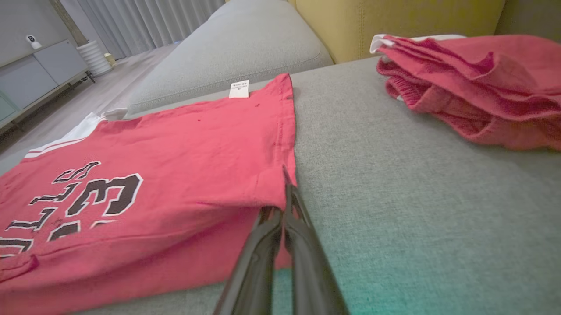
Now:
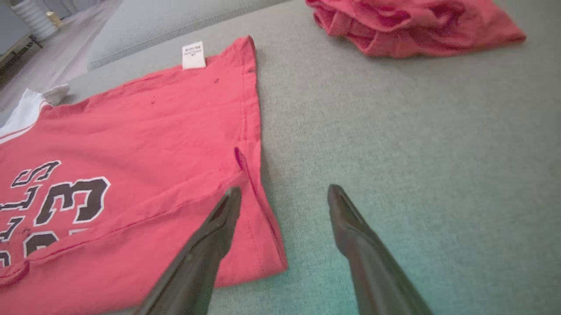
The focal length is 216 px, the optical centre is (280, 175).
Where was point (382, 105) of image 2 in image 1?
[512, 219]
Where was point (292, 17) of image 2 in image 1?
[354, 83]
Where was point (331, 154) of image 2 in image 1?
[451, 299]
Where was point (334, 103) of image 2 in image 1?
[437, 207]
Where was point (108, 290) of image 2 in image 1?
out of view
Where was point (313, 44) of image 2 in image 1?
[387, 117]
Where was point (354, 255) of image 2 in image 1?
on the gripper
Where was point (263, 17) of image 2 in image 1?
[319, 80]
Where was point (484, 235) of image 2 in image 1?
out of view
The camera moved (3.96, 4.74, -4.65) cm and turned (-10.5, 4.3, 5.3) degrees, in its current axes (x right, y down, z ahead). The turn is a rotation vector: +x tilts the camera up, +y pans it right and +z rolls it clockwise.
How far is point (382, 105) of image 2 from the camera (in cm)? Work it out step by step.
Same point in image 1: (512, 219)
Lens distortion: too large to triangulate
Depth by eye ≈ 17.3 cm
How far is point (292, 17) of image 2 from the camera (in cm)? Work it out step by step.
Same point in image 1: (354, 83)
Lens distortion: small
Without the rotation = (354, 83) rotated by (10.5, -4.3, -5.3) degrees = (332, 28)
Parallax in x = 332 − 292 = 40 px
Pixels from centre = 332 − 280 = 52 px
Depth = (focal length × move right − pixels from centre × move ahead) / parallax = (216 × 3.96 − 52 × (-4.65)) / 40 = (855.36 − (-241.8)) / 40 = 1097.16 / 40 = 27.4 cm
